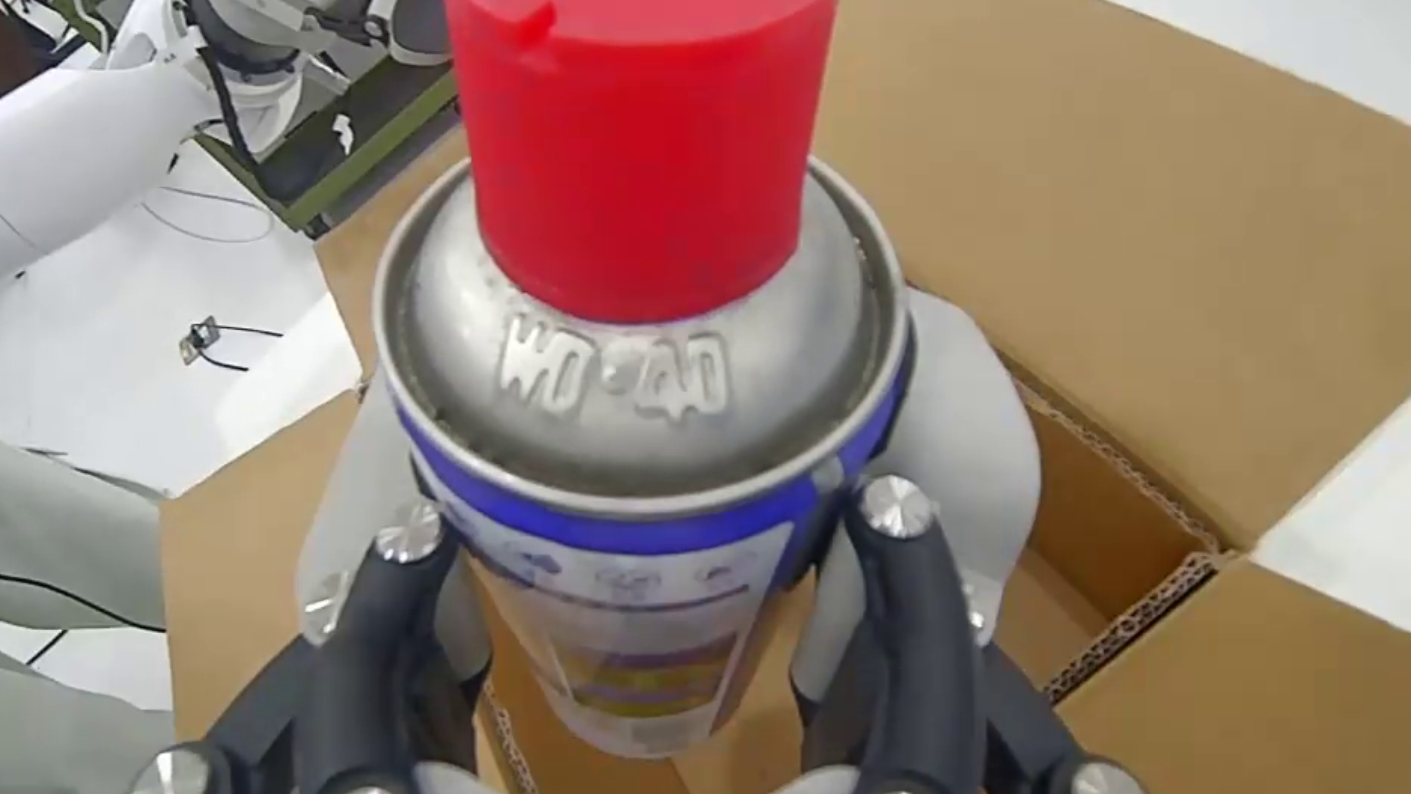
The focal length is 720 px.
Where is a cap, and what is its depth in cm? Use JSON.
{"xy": [637, 33], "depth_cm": 5.4}
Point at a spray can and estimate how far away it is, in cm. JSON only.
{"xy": [645, 327], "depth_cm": 7.5}
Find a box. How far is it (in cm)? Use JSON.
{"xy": [1212, 265], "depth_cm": 21.0}
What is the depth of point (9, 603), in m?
0.634
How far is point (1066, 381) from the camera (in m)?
0.235
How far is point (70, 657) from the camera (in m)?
1.371
